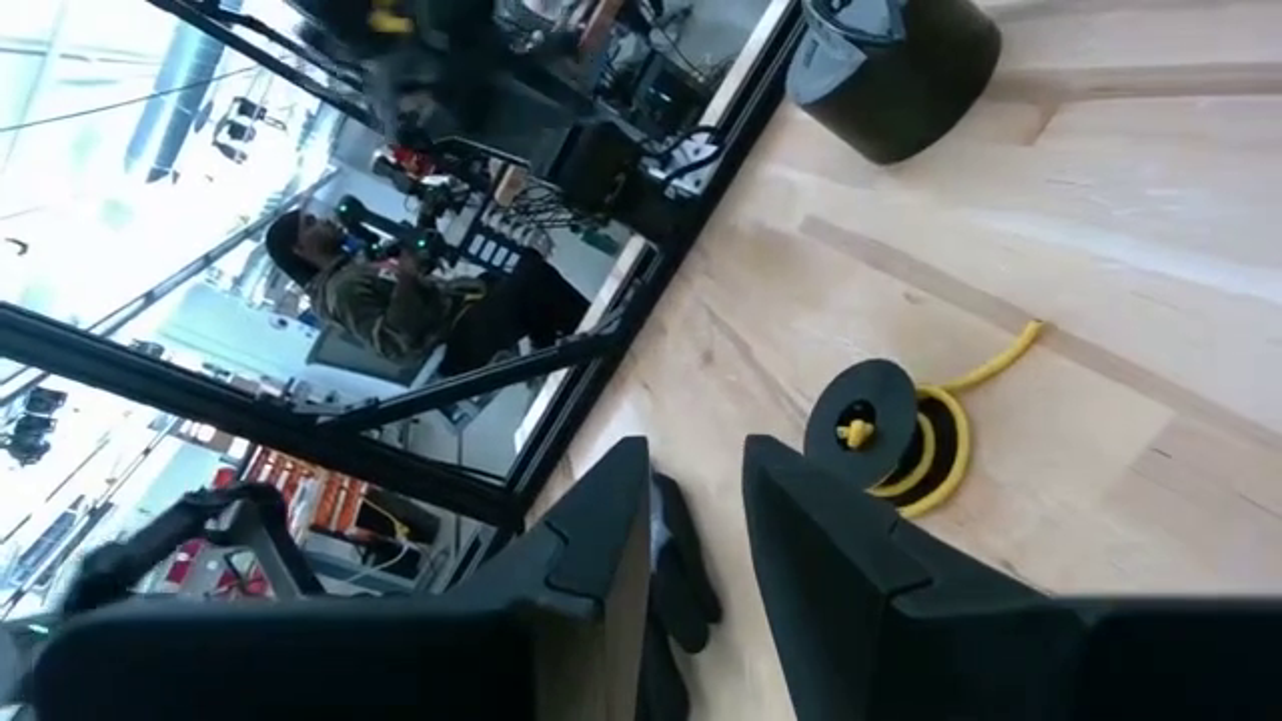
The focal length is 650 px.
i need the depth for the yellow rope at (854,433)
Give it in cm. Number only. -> 29.8
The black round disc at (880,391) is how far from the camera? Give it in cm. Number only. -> 30.0
